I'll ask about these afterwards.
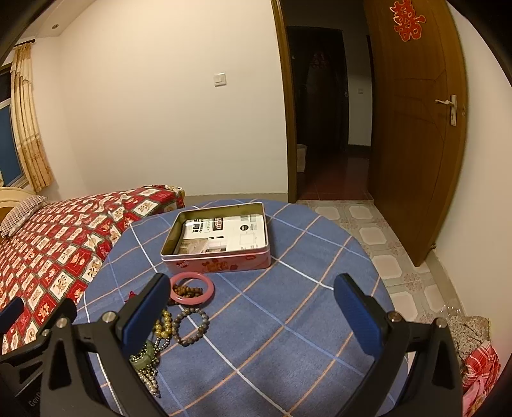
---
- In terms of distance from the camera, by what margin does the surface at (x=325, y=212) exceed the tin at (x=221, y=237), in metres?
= 1.06
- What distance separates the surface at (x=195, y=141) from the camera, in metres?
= 1.42
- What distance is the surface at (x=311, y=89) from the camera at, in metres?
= 2.30
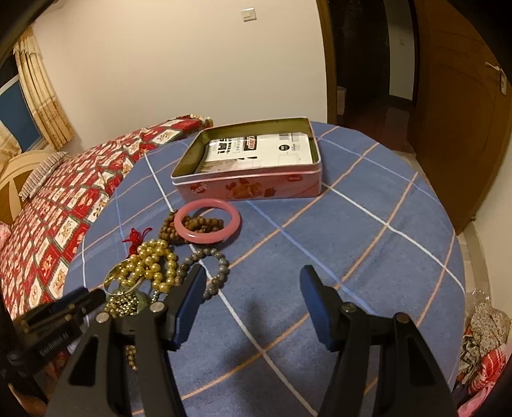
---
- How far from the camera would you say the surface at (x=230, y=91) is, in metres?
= 1.22
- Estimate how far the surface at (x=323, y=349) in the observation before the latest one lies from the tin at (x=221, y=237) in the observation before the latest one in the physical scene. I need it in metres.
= 0.30
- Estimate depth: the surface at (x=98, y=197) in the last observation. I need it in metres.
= 0.36
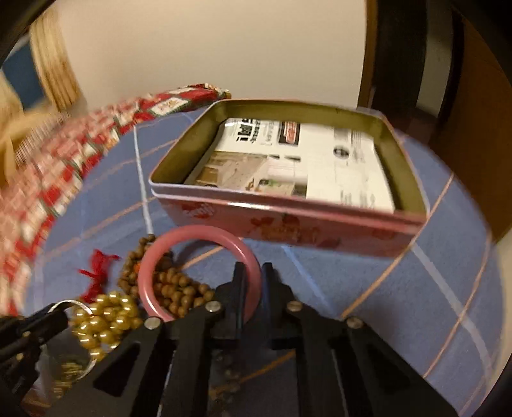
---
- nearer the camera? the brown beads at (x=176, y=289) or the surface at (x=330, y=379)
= surface at (x=330, y=379)
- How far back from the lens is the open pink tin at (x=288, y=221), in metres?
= 0.11
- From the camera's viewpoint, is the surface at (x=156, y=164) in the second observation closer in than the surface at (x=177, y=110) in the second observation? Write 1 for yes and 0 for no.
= 1
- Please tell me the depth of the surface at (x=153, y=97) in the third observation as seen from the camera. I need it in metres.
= 0.42
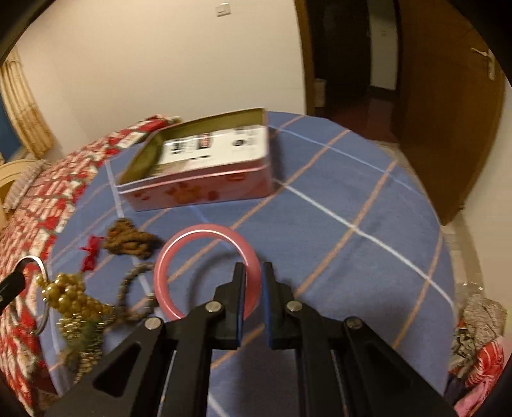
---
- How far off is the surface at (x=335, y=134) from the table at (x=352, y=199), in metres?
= 0.13
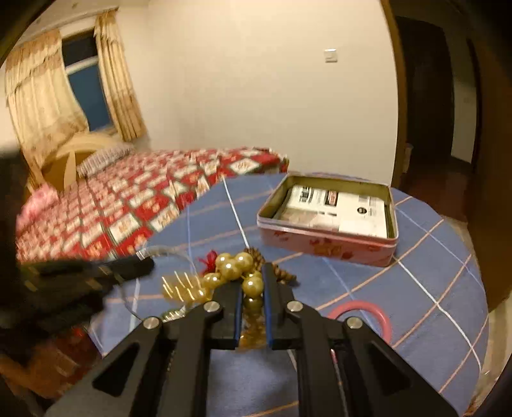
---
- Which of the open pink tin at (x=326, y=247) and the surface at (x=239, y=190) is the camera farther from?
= surface at (x=239, y=190)
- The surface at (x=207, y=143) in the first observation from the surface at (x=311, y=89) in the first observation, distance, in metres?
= 1.98
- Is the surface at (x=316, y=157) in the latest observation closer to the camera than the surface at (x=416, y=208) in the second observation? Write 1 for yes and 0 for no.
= 0
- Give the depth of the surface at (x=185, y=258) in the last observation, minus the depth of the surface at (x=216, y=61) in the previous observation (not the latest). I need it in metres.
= -0.69
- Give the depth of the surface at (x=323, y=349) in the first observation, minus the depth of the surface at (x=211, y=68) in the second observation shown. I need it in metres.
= -0.90
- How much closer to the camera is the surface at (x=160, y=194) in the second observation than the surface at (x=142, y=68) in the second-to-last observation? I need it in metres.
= 0.71
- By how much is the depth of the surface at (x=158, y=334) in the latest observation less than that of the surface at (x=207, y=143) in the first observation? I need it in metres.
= 1.36
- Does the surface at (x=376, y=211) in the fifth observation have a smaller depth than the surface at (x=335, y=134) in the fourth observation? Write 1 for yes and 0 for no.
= 0
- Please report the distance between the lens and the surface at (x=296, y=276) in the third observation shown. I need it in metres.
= 0.12
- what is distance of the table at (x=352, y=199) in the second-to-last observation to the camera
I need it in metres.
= 0.18
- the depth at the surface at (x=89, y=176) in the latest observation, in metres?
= 1.27
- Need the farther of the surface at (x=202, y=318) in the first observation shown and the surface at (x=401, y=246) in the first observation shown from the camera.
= surface at (x=401, y=246) in the first observation shown
